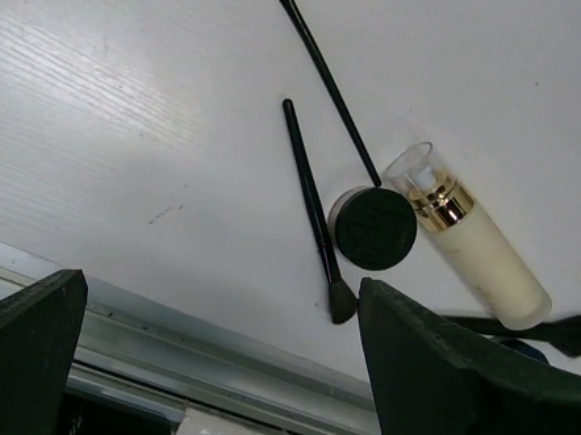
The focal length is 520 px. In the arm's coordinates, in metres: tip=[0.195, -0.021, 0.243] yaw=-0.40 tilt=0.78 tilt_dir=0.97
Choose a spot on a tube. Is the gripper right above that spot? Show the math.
Tube: pixel (476, 256)
Where the gripper would land: (171, 211)
Gap right in the image: about 0.226 m
Gap up in the image: about -0.033 m
Image right, in the arm's axes = (cos(yaw), sin(yaw)) = (cos(-0.40), sin(-0.40)) = (0.921, -0.389)
Image up, in the arm's axes = (-sin(yaw), cos(yaw)) = (0.389, 0.921)
Move = gap right * image right + gap up * image up = 0.226 * (0.921, -0.389) + (-0.033) * (0.389, 0.921) = (0.195, -0.118) m
Target = tip + move = (0.195, -0.021) + (0.195, -0.118) = (0.390, -0.139) m
Length of the move = sqrt(0.195^2 + (-0.118)^2) = 0.228 m
Lined up (within 0.02 m)? 0.228 >= 0.02, so no
